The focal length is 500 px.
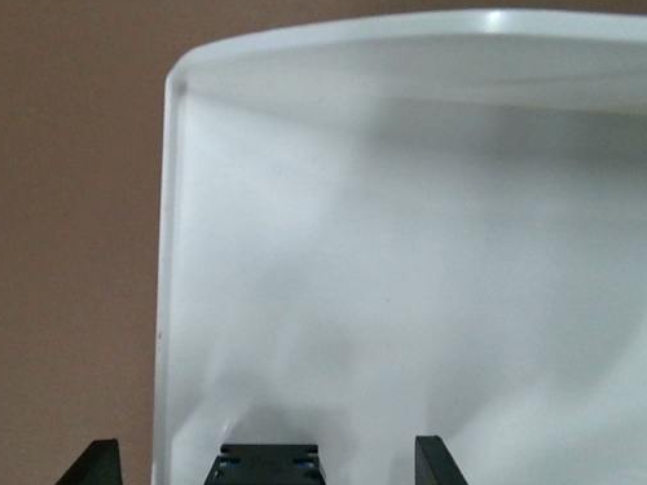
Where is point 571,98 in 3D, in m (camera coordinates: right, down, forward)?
(0.085, -0.049, 0.177)

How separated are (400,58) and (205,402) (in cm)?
14.9

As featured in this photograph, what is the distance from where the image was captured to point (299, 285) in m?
0.203

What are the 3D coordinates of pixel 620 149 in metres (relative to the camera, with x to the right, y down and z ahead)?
(0.115, -0.036, 0.201)

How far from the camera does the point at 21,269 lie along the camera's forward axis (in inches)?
13.87

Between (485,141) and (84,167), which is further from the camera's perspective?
(84,167)

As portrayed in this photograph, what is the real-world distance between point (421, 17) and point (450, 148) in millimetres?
83

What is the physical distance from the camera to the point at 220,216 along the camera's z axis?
199mm

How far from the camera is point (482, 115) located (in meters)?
0.195

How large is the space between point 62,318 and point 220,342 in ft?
0.710

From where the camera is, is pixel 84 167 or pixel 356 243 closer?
pixel 356 243

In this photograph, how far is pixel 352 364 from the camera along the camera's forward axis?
20.6 cm

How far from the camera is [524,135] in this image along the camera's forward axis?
7.80 inches

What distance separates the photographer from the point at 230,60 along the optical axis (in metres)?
0.153

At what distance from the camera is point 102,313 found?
35.8 centimetres

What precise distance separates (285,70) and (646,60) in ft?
0.326

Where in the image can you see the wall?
[164,274]

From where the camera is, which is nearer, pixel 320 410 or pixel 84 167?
pixel 320 410
